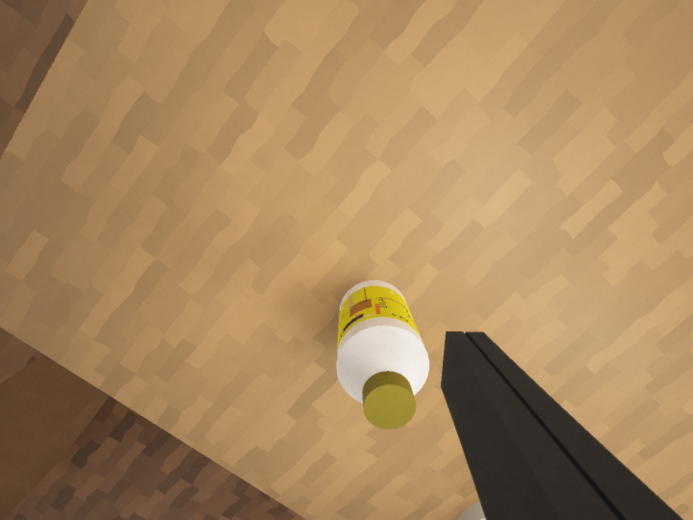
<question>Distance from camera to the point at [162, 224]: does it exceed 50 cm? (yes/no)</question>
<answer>no</answer>
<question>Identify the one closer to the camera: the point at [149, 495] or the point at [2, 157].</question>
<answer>the point at [2, 157]</answer>
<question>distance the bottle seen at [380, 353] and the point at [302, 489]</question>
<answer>about 26.2 cm</answer>
